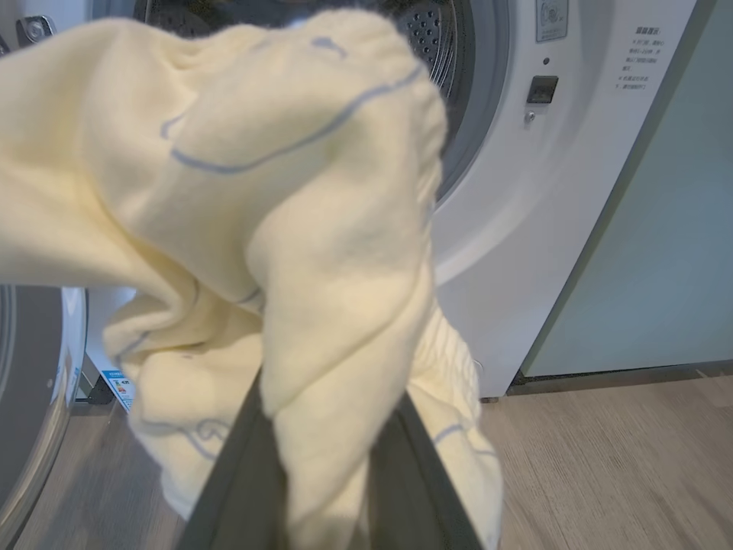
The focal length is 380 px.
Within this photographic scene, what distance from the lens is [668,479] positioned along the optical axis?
56.5cm

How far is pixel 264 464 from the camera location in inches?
2.36

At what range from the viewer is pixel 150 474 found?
0.519 m

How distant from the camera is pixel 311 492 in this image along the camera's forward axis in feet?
0.206

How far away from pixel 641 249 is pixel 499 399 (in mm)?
325

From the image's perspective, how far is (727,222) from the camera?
43.2cm

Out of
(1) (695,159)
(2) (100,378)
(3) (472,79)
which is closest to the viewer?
(3) (472,79)

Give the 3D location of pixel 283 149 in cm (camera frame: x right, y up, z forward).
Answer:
(-1.4, 2.2, 6.3)

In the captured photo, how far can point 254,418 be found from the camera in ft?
0.218

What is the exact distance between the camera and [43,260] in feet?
0.244

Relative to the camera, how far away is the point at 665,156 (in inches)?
14.27

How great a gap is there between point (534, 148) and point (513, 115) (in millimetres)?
41

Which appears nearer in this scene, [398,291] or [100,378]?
[398,291]

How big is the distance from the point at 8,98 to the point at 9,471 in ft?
0.702

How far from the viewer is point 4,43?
208mm

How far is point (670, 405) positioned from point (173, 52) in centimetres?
85.5

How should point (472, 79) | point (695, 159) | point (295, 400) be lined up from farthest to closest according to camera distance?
point (695, 159)
point (472, 79)
point (295, 400)

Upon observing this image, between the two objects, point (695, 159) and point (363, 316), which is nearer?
point (363, 316)

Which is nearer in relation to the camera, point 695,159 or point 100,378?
point 695,159

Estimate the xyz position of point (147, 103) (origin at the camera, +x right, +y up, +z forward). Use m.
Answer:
(-0.048, 0.038, 0.077)

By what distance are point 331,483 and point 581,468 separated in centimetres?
64.3

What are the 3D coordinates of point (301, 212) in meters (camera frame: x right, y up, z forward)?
(-0.012, 0.011, 0.066)
